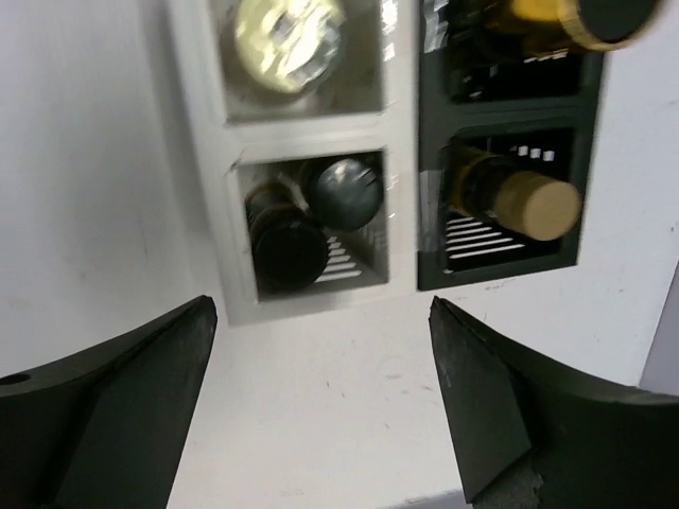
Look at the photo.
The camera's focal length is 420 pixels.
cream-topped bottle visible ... YES
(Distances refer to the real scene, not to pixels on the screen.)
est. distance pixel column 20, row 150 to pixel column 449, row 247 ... 29.4 cm
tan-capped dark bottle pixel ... column 536, row 206
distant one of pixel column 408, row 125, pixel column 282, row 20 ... Pixel column 408, row 125
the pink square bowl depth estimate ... No pink square bowl visible
